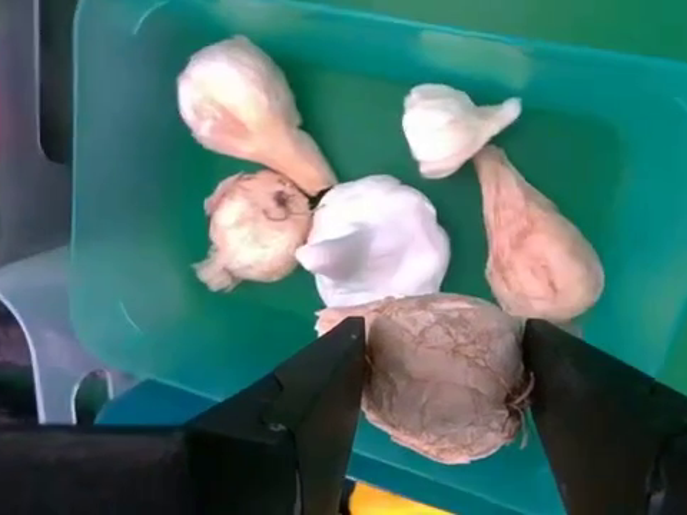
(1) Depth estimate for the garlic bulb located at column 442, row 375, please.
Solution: 0.093 meters.
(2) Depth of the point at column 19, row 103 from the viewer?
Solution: 0.151 meters.
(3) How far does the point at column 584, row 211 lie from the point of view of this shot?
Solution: 0.167 meters.
